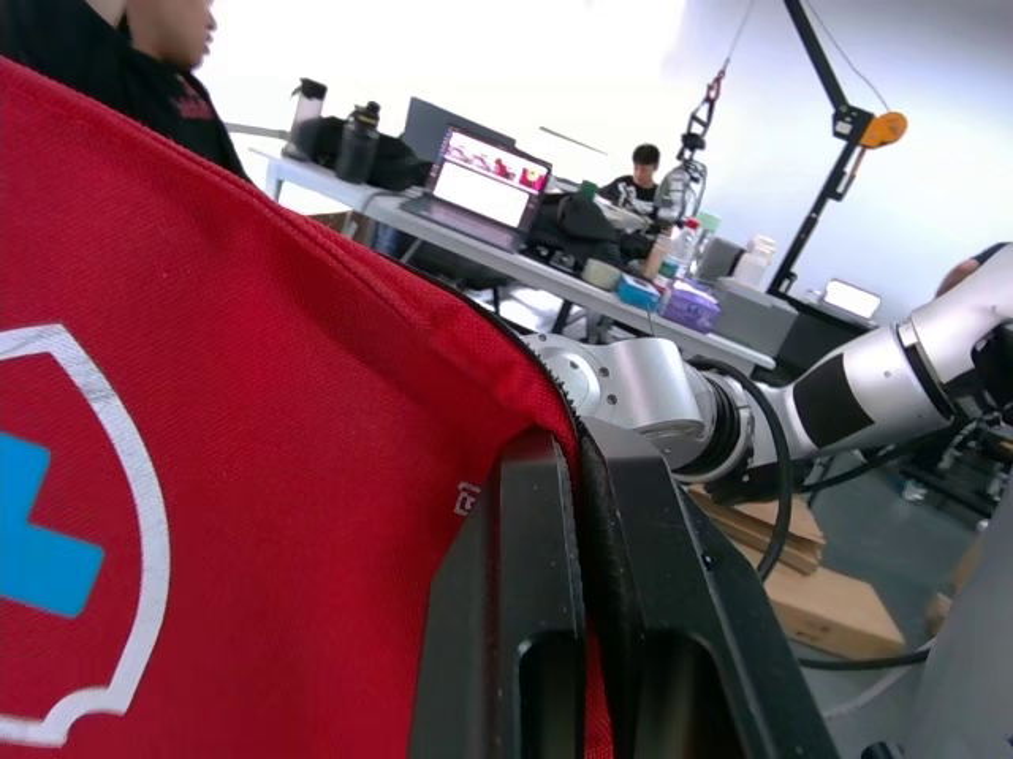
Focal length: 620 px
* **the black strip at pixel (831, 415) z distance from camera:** 372 millimetres.
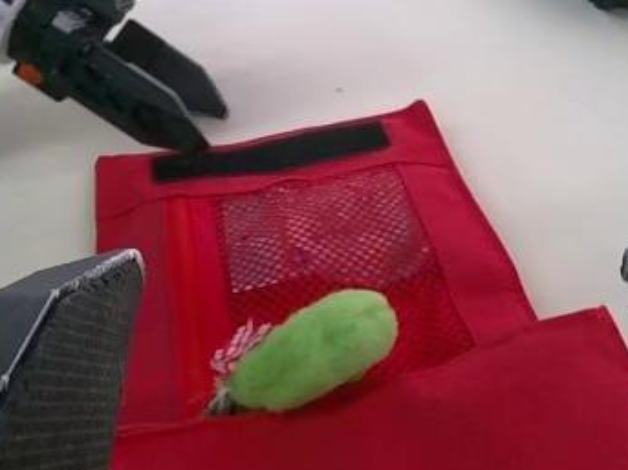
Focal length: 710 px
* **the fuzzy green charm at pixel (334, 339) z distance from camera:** 222 millimetres.
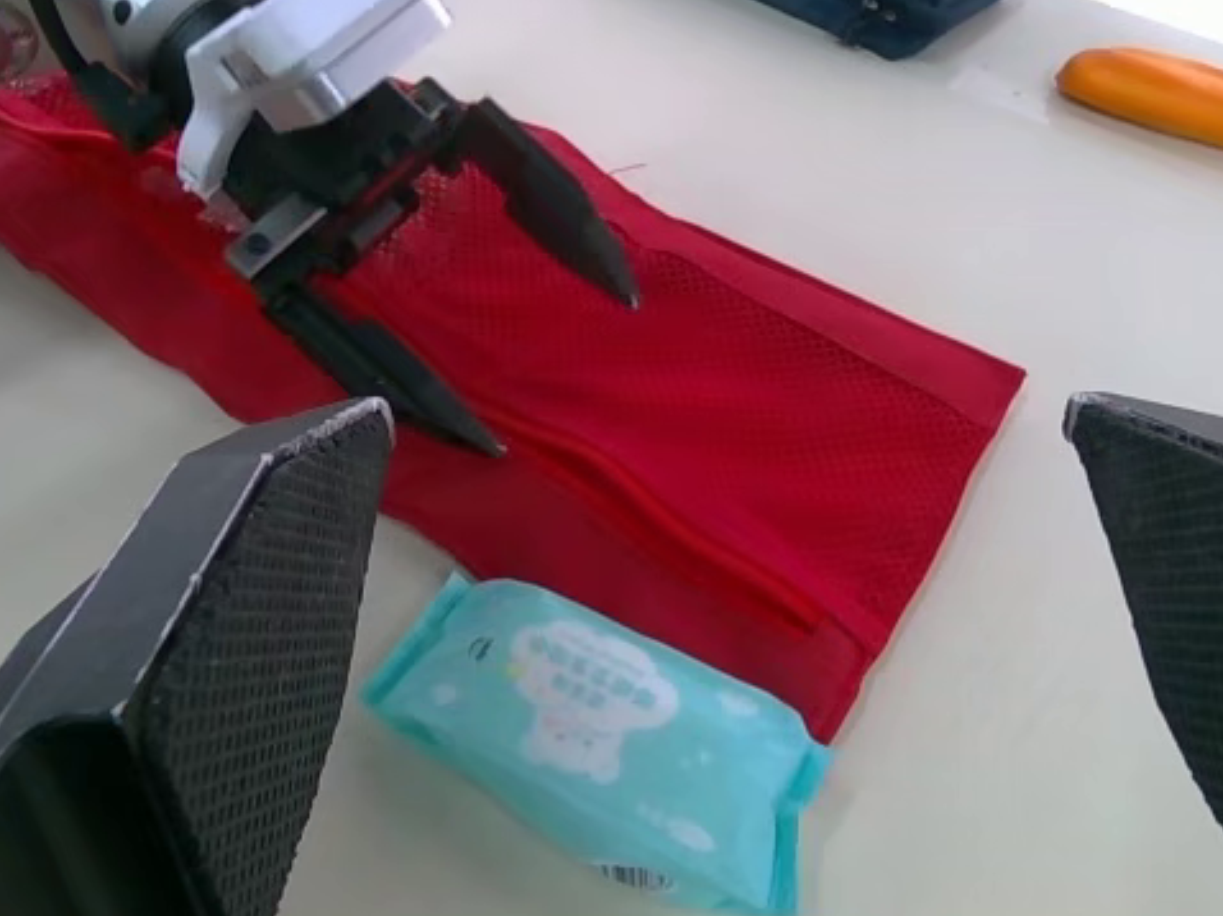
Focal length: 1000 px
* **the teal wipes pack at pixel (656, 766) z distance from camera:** 211 millimetres.
